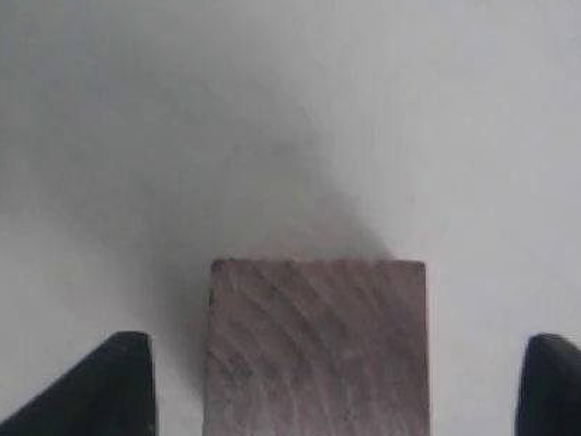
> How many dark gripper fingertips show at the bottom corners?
There are two dark gripper fingertips showing.
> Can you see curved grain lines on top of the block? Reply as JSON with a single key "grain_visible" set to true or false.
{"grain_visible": true}
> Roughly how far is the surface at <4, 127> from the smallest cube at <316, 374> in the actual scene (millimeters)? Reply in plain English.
The estimated distance from the smallest cube at <316, 374> to the surface at <4, 127> is 96 millimeters.
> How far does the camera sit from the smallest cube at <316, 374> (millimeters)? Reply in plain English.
From where the picture was taken, the smallest cube at <316, 374> is about 120 millimeters away.
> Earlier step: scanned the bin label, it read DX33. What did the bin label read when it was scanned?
The bin label read DX33.
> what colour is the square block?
The block is a dull purplish brown.
